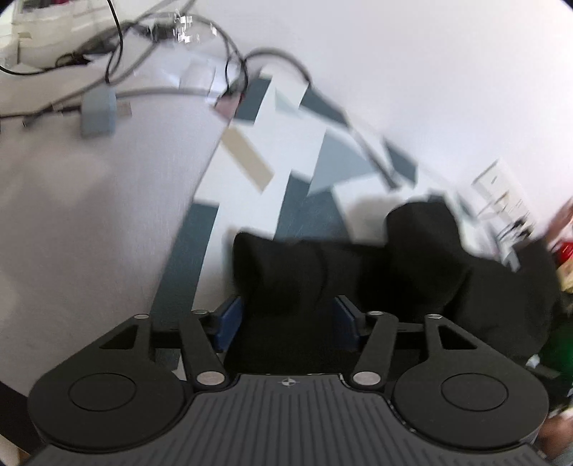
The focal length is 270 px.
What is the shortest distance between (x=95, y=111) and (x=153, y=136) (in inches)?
2.57

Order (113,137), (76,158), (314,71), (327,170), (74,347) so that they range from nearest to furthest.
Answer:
(74,347)
(76,158)
(113,137)
(327,170)
(314,71)

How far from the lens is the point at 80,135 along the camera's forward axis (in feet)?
0.538

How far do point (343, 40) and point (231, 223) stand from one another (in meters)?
0.395

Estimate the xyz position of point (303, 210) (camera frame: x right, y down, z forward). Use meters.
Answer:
(0.016, -0.030, 0.289)

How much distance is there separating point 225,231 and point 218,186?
0.046 meters

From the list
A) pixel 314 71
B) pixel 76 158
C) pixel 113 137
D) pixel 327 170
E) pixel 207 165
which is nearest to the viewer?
pixel 76 158

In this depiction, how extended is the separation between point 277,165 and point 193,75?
0.185m

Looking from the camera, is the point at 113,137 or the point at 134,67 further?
the point at 134,67

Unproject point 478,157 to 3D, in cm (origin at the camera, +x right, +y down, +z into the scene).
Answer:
(46.0, -19.6, 50.7)

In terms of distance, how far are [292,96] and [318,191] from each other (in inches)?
8.01

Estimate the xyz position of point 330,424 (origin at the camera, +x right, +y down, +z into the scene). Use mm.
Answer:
(9, 39, 45)

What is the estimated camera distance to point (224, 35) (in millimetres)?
365

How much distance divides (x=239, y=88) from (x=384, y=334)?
39.6cm

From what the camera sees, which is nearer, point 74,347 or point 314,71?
point 74,347

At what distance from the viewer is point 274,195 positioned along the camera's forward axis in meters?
0.279

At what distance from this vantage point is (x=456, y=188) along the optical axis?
58.7cm

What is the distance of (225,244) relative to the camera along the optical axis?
0.207 meters

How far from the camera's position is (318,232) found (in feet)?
0.921

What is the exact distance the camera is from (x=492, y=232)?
0.662 m

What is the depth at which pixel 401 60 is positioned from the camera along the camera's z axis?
0.381 meters

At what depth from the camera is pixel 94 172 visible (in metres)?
0.163

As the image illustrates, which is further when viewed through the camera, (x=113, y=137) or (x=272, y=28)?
(x=272, y=28)
